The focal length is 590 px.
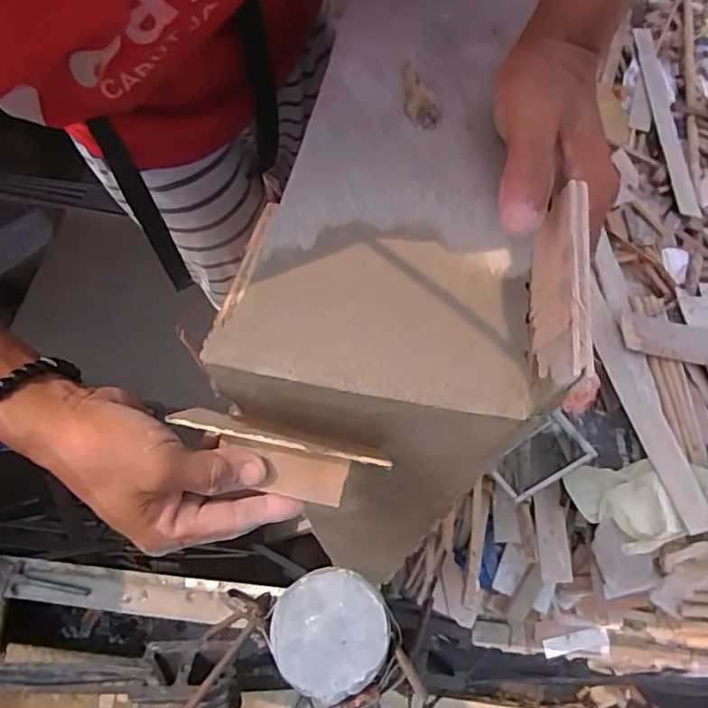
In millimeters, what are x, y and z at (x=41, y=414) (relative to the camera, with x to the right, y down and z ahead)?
(-161, 32, 307)

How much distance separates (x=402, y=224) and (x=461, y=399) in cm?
10.3

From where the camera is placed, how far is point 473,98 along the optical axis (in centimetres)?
35.2

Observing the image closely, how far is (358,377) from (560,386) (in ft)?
0.310

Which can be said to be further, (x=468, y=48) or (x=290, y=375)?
(x=468, y=48)

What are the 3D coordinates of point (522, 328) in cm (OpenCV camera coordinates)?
(8.5, -1.3, 30.1)

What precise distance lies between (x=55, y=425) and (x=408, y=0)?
340 millimetres

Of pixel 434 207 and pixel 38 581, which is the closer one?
pixel 434 207

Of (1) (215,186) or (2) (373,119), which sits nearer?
(2) (373,119)

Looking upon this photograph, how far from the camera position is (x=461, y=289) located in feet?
1.003

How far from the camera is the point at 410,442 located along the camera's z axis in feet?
1.181

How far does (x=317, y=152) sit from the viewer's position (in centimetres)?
34.2

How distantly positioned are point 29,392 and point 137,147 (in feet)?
0.932

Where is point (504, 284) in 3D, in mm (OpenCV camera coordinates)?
(78, -36, 307)

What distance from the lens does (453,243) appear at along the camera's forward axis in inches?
12.45

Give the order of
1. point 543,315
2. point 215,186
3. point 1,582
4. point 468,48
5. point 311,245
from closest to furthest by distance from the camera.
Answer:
1. point 543,315
2. point 311,245
3. point 468,48
4. point 215,186
5. point 1,582

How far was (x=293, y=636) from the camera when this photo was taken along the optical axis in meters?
0.299

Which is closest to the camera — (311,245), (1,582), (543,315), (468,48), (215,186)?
(543,315)

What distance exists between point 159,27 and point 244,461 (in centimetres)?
23.2

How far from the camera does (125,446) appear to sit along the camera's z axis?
0.979 feet

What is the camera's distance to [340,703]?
293mm

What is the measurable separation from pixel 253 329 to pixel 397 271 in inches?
3.19

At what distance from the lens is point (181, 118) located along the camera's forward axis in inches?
20.93
